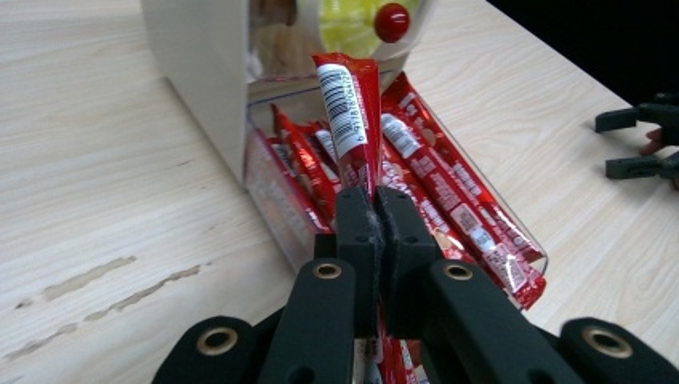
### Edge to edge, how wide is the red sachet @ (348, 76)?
Somewhere near 1.8 cm.

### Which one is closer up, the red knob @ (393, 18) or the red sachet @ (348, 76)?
The closer one is the red sachet.

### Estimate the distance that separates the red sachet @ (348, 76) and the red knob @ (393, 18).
5.8 cm

